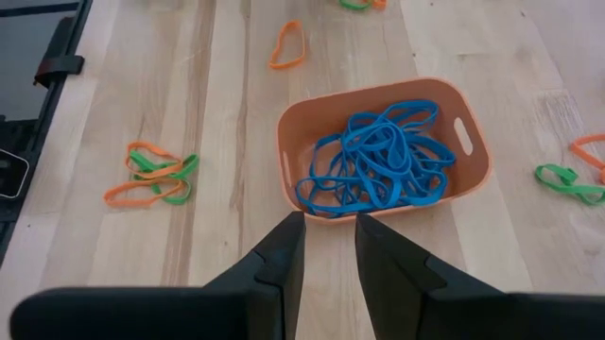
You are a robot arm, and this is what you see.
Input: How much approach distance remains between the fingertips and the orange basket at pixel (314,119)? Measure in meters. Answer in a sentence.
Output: Along where the gripper points, the separation between its tips and the orange basket at pixel (314,119) is 0.180 m.
